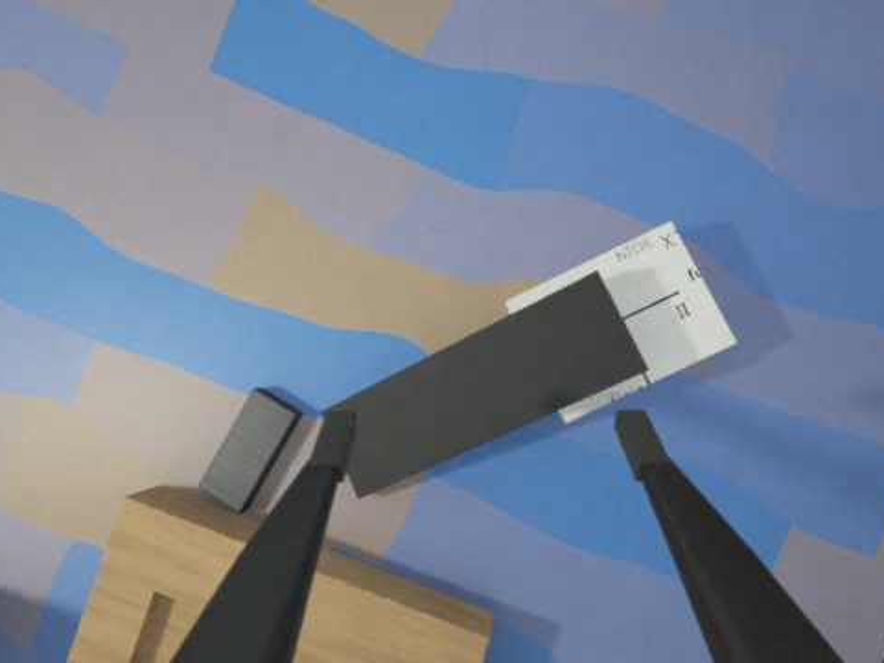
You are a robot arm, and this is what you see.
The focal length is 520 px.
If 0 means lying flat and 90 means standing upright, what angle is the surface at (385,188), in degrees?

0

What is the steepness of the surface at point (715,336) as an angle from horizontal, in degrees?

0

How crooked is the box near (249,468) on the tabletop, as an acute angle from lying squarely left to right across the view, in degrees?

60

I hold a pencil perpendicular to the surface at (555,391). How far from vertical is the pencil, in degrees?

12

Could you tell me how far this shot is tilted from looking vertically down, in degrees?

9

